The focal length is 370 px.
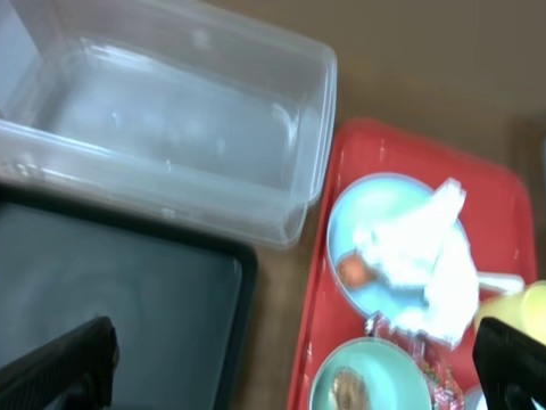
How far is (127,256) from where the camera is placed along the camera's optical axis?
1.212ft

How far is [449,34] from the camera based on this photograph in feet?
1.552

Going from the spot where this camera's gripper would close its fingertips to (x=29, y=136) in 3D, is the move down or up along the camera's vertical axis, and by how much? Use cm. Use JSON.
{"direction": "up", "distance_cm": 8.6}

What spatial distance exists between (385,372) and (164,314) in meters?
0.222

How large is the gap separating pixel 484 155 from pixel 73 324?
556 millimetres

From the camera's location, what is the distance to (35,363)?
0.071 metres

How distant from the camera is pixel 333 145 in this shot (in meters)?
0.455

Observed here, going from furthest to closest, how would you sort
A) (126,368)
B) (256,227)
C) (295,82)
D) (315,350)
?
(295,82) → (256,227) → (315,350) → (126,368)

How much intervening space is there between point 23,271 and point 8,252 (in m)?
0.023

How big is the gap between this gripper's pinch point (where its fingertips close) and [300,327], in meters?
0.293

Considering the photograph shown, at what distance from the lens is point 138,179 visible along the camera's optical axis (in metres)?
0.334

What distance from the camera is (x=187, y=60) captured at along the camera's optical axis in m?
0.442

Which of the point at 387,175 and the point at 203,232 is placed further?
the point at 387,175

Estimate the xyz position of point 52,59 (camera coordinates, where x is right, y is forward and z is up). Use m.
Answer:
(-0.242, 0.422, 0.160)

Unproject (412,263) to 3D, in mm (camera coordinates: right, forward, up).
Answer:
(148, 382, -62)

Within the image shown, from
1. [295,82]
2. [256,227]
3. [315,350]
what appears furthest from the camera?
[295,82]

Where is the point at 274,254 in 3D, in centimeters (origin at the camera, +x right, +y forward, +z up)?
(0.3, 40.4, -5.4)

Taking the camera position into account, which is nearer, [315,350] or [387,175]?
[315,350]

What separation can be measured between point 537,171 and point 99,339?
0.642m

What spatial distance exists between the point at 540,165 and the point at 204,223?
521 mm

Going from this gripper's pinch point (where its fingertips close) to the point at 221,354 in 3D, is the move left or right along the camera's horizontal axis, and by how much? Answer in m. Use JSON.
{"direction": "left", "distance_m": 0.054}

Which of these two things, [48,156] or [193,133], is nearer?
[48,156]

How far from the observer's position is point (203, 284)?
1.229 feet

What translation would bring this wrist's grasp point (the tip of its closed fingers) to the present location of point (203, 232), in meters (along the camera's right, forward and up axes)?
(-0.073, 0.272, 0.007)

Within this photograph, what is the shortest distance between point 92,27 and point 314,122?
26.3cm

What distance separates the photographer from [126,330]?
0.345 metres

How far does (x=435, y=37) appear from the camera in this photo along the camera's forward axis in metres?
0.482
